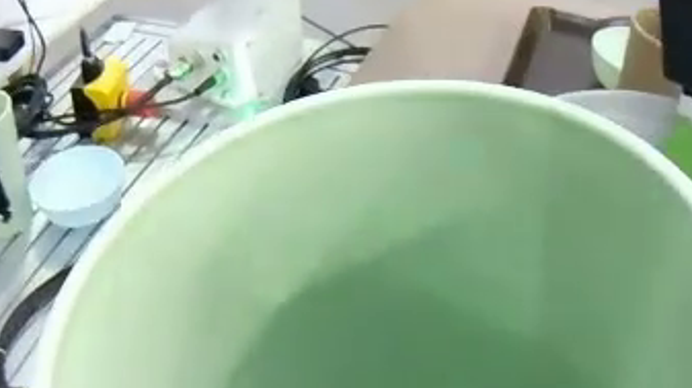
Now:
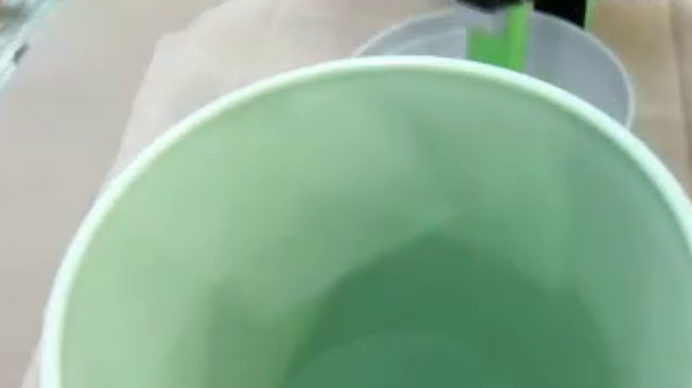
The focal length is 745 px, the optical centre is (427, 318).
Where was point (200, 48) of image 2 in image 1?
hidden
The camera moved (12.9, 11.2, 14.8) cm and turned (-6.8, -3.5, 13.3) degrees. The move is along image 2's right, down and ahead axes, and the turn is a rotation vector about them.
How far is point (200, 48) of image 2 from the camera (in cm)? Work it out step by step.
Match in image 1: hidden, so can't triangulate
Depth by eye ≈ 35.3 cm
